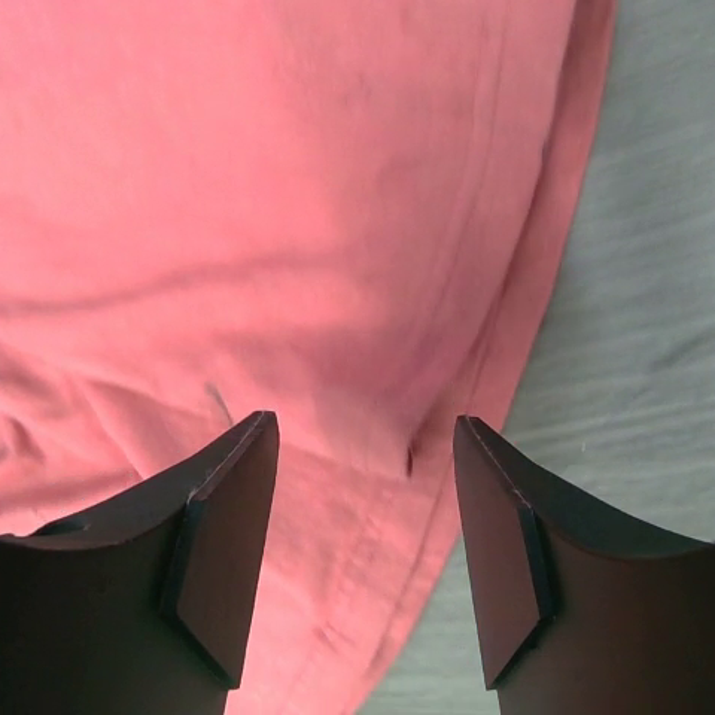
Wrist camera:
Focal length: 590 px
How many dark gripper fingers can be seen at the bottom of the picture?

There are two gripper fingers.

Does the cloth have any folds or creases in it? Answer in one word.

Yes

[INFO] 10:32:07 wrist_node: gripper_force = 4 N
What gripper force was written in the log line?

The log gives a gripper force of 4 N.

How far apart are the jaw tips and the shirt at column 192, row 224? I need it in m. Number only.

0.104

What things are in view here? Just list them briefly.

Pink fabric, a grey surface, gripper fingers

